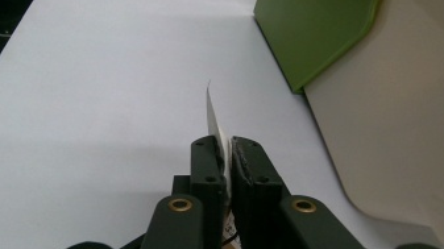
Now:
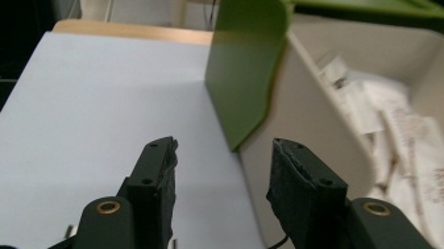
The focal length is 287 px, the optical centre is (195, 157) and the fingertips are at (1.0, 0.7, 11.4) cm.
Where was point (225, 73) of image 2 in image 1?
[285, 9]
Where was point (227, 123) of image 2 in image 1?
[284, 65]
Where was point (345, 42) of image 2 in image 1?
out of view
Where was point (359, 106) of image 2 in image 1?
out of view
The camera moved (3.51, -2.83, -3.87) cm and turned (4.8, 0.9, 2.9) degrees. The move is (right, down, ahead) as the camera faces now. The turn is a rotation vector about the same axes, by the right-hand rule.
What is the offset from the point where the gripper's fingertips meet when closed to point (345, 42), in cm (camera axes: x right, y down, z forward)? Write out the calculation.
Same point in image 1: out of view, so can't triangulate
Depth ~ 20.1 cm
Right of the camera ~ 10.7 cm
Down from the camera ~ -8.1 cm
Offset = (right, down, depth) - fingertips = (10.7, -8.1, 20.1) - (1.0, 0.7, 11.4) = (9.7, -8.8, 8.7) cm
Between the fingers? no
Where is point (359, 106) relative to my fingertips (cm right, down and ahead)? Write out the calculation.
Same point in image 1: out of view, so can't triangulate
Depth ~ 18.6 cm
Right of the camera = (x - centre x) * depth / focal length = (359 - 195) * 18.6 / 287 = 10.6 cm
Down from the camera = (y - centre y) * depth / focal length = (106 - 157) * 18.6 / 287 = -3.3 cm
Offset = (right, down, depth) - fingertips = (10.6, -3.3, 18.6) - (1.0, 0.7, 11.4) = (9.6, -4.0, 7.2) cm
Between the fingers? no
